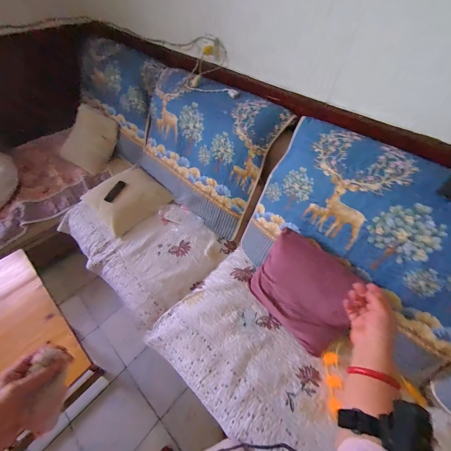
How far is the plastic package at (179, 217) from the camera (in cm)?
118.6
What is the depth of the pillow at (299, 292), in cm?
84.3
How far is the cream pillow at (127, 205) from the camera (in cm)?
122.8
